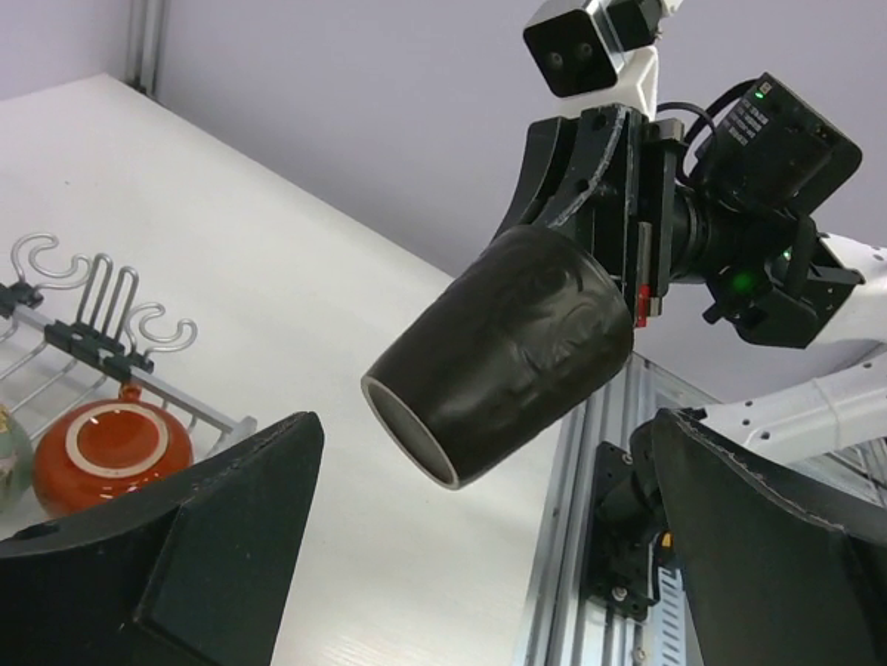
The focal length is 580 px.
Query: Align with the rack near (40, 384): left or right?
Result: Left
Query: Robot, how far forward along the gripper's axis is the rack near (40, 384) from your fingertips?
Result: 176 mm
